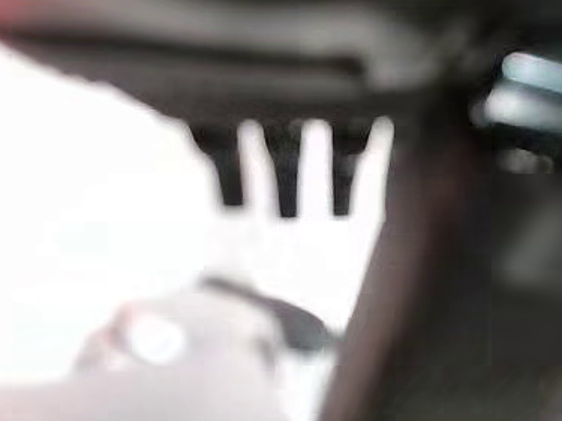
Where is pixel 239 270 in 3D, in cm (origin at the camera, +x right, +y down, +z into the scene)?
(-4.8, 7.1, 52.7)

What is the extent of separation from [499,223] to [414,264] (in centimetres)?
1.3

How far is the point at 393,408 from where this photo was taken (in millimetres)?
68

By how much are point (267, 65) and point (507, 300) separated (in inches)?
1.44

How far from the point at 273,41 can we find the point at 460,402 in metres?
0.05

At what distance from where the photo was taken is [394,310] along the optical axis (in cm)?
6.0

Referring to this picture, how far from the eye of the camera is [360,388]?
7.2cm

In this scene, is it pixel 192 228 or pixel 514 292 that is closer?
pixel 514 292

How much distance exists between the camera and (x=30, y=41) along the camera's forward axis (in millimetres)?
49

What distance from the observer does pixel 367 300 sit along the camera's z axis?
69 millimetres

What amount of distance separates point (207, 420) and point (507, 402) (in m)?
0.11

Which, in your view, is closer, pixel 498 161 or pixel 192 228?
pixel 498 161

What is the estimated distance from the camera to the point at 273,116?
0.208 ft

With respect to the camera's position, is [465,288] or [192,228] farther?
[192,228]

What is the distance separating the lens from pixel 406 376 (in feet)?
0.21

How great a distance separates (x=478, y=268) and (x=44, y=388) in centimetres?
11.5

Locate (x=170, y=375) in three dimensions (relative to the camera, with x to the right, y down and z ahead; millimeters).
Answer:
(-38, 57, 155)

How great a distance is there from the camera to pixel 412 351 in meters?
0.06

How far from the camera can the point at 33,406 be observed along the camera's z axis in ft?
0.35

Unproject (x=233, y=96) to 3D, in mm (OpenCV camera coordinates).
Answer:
(-6, -14, 58)
